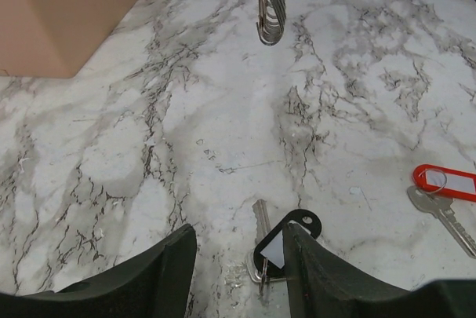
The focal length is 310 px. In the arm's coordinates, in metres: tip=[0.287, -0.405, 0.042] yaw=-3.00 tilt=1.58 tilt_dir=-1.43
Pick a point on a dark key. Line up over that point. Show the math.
Dark key: pixel (274, 247)
Spot straight below the gripper: (242, 256)
Offset right in the image: about 0.018 m
Offset up in the image: about 0.005 m
Image right, in the arm's axes = (cos(yaw), sin(yaw)) = (cos(-3.00), sin(-3.00)) = (-0.990, -0.141)
Image up, in the arm's axes = (-sin(yaw), cos(yaw)) = (0.141, -0.990)
Move = offset right * image right + offset up * image up = 0.018 * (-0.990, -0.141) + 0.005 * (0.141, -0.990) = (-0.017, -0.007) m
Target = tip + move = (0.287, -0.405) + (-0.017, -0.007) = (0.270, -0.412) m
Length of the move = sqrt((-0.017)^2 + (-0.007)^2) = 0.018 m
Lined up to begin with (within 0.02 m)? 0.018 < 0.02, so yes
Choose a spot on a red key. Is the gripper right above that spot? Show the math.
Red key: pixel (455, 187)
Spot straight below the gripper: (242, 256)
Offset right in the image: about 0.132 m
Offset up in the image: about 0.042 m
Image right, in the arm's axes = (cos(yaw), sin(yaw)) = (cos(-3.00), sin(-3.00)) = (-0.990, -0.141)
Image up, in the arm's axes = (-sin(yaw), cos(yaw)) = (0.141, -0.990)
Move = offset right * image right + offset up * image up = 0.132 * (-0.990, -0.141) + 0.042 * (0.141, -0.990) = (-0.125, -0.060) m
Target = tip + move = (0.287, -0.405) + (-0.125, -0.060) = (0.162, -0.465) m
Length of the move = sqrt((-0.125)^2 + (-0.060)^2) = 0.139 m
Lined up (within 0.02 m)? 0.139 >= 0.02, so no
